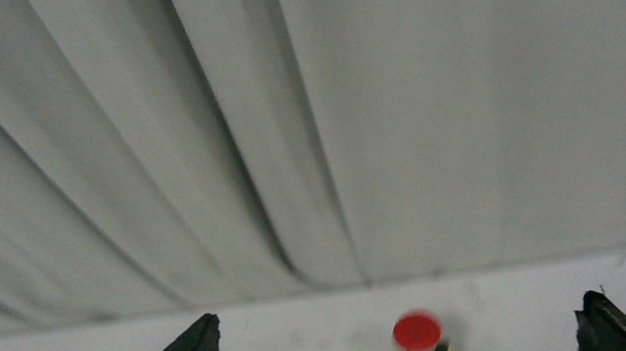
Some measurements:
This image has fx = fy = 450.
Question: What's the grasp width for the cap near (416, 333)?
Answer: about 34 millimetres

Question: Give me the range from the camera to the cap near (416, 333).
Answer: about 350 millimetres

